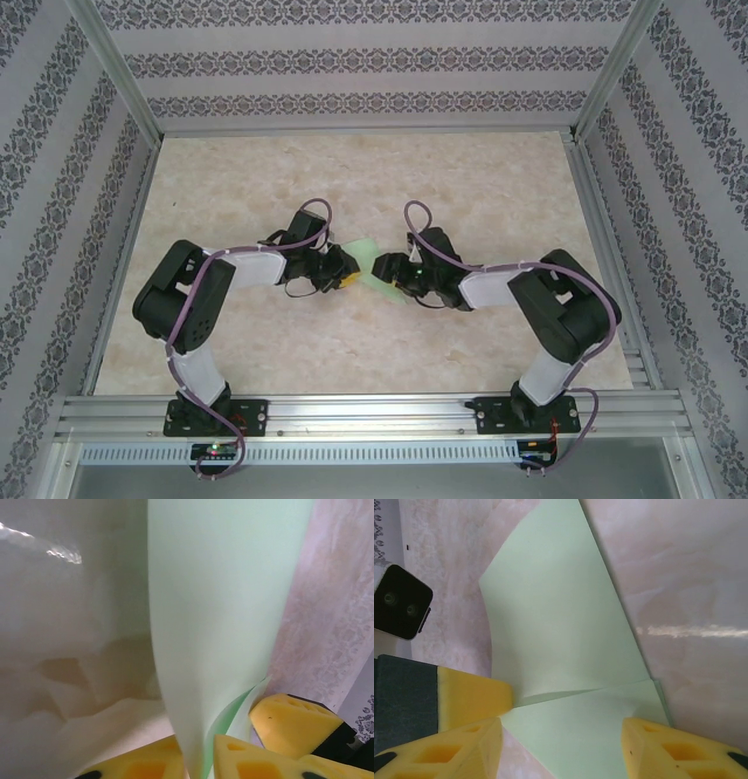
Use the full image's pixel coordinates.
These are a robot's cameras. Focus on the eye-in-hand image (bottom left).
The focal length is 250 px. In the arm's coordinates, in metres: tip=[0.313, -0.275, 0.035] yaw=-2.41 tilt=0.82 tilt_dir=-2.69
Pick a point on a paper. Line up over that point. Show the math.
Paper: pixel (217, 595)
Going straight down, the gripper lands at: (166, 715)
Gap right in the image: about 0.028 m
Gap up in the image: about 0.045 m
Image right, in the arm's axes = (cos(yaw), sin(yaw)) = (cos(-2.41), sin(-2.41)) = (-0.744, -0.668)
Image up, in the arm's axes = (-sin(yaw), cos(yaw)) = (0.668, -0.744)
Move = gap right * image right + gap up * image up = 0.028 * (-0.744, -0.668) + 0.045 * (0.668, -0.744) = (0.009, -0.052) m
Target = tip + move = (0.313, -0.275) + (0.009, -0.052) = (0.322, -0.327) m
Distance to move = sqrt(0.009^2 + (-0.052)^2) = 0.053 m
Already lined up (within 0.02 m)? 0.053 >= 0.02, so no
